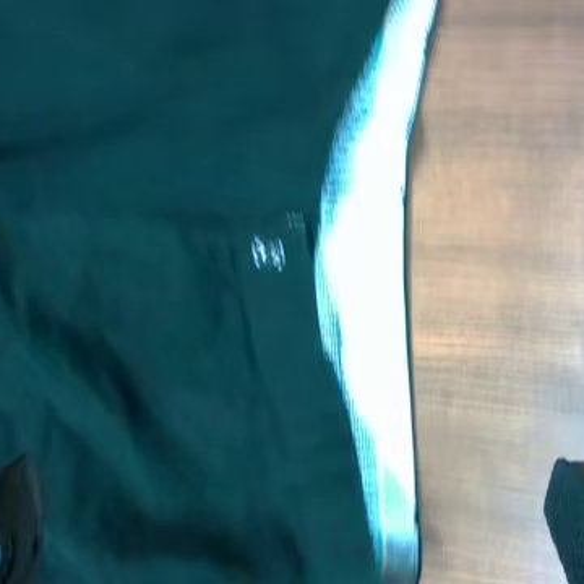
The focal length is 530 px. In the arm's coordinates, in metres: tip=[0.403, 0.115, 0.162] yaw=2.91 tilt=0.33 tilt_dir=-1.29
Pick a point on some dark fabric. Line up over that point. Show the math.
Dark fabric: at (57, 148)
Where the gripper would land: (366, 312)
Gap right in the image ≈ -0.167 m
Gap up in the image ≈ 0.084 m
Image right, in the arm's axes = (cos(yaw), sin(yaw)) = (cos(2.91), sin(2.91)) = (-0.973, 0.230)
Image up, in the arm's axes = (-sin(yaw), cos(yaw)) = (-0.230, -0.973)
Move = gap right × image right + gap up × image up = -0.167 × (-0.973, 0.230) + 0.084 × (-0.230, -0.973) = (0.143, -0.120) m
New position = tip + move = (0.403, 0.115) + (0.143, -0.120) = (0.546, -0.005) m
Length of the move = √(0.143² + (-0.120)²) = 0.187 m
Lined up already (within 0.02 m)? 0.187 ≥ 0.02, so no
